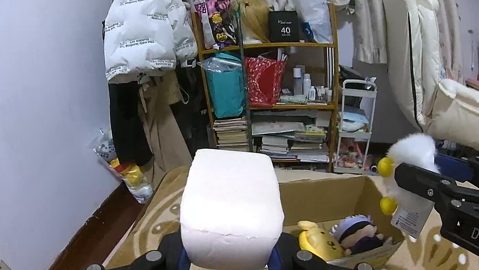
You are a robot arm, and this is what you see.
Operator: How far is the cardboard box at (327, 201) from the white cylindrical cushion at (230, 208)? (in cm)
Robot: about 30.7 centimetres
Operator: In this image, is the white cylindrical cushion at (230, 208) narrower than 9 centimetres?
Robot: yes
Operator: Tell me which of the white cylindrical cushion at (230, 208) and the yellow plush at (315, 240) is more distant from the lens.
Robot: the yellow plush
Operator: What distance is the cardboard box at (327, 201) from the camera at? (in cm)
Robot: about 33.3 centimetres
